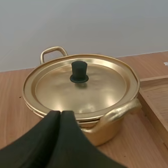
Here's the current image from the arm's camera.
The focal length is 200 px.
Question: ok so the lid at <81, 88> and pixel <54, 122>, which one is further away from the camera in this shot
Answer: The lid at <81, 88> is more distant.

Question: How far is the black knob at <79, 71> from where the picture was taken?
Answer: Roughly 27.8 centimetres from the viewpoint.

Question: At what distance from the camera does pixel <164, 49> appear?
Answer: It's about 53.5 centimetres away.

